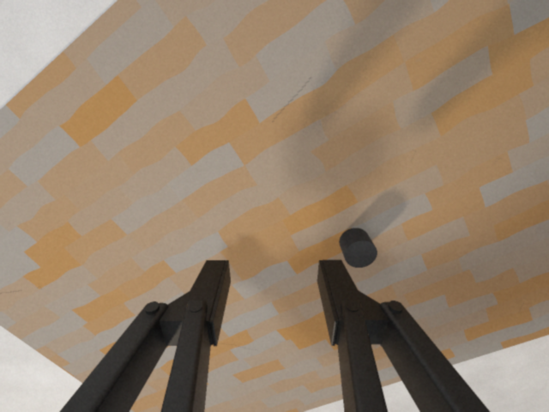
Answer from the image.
### How would you describe where the surface at (375, 146) is, relative to the fingers, on all three gripper axes?
5.3 cm to the right, 4.9 cm up, 4.0 cm forward

### What's the along-axis gap between the gripper tips and the cap?
Approximately 2.3 cm

### Compute the lateral displacement of the cap from the center of the fingertips.
4.7 cm to the right

### is the surface at (500, 378) on the gripper's right side
(Y/N)
Y

### Given the wrist camera frame, should the end effector be moved up or down to point directly at the surface at (500, 378)?
Down

### Is the fingertip distance to the surface at (265, 1) shorter than 20 cm? (Y/N)
Y

